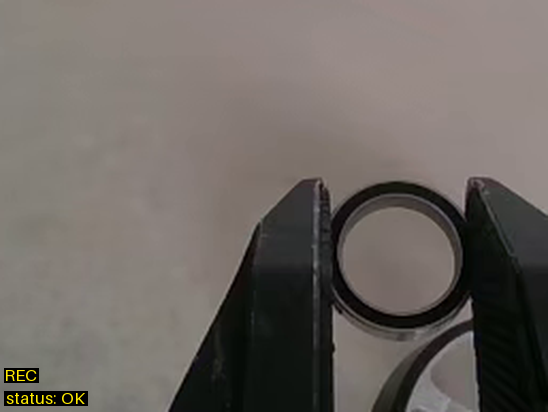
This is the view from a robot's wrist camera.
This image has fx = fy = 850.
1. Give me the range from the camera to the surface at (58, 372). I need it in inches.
9.4 in.
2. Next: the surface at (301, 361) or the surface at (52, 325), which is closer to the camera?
The surface at (301, 361).
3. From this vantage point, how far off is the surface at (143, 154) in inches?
11.5 in.
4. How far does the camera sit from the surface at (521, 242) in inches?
3.4 in.
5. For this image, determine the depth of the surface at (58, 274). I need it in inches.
10.2 in.
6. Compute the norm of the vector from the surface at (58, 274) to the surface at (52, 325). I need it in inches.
0.7 in.
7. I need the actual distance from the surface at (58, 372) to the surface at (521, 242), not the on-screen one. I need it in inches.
7.1 in.
